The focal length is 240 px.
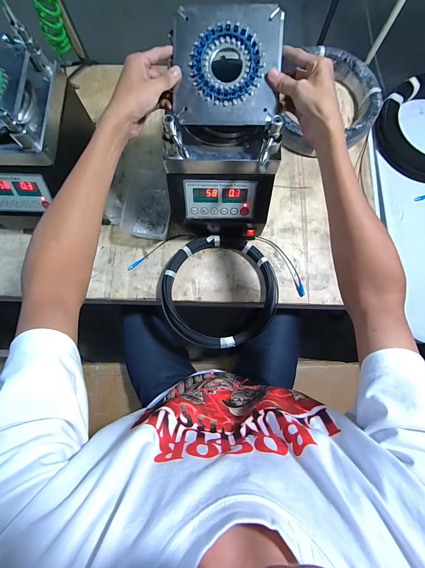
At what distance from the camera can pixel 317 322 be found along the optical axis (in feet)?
3.949

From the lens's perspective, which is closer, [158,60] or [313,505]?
[313,505]

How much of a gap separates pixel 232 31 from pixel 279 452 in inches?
22.63

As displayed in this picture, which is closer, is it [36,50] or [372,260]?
[372,260]

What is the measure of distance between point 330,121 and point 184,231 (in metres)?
0.413

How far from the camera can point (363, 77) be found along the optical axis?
67.8 centimetres

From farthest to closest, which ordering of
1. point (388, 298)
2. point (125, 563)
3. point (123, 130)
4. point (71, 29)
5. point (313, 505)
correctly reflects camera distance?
point (71, 29) → point (123, 130) → point (388, 298) → point (313, 505) → point (125, 563)

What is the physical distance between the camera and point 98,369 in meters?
0.738

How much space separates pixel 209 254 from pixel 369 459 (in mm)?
521

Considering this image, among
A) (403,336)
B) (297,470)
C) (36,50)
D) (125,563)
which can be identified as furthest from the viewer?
(36,50)

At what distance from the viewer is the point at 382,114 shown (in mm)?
719

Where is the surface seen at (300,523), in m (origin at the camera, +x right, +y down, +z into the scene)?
(0.061, 0.166, 0.168)

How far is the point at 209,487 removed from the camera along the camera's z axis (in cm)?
19.1

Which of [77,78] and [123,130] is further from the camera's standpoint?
[77,78]

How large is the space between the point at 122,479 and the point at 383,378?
26.3 cm

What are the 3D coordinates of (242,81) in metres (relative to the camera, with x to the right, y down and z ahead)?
(0.048, -0.321, 0.385)

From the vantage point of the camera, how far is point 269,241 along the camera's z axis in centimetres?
65.9

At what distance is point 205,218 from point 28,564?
528 millimetres

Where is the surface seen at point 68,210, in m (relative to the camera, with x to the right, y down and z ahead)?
(-0.186, -0.095, 0.313)

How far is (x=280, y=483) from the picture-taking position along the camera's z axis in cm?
19.7

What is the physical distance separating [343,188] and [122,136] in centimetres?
32.5

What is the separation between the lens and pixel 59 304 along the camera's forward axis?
0.296 m
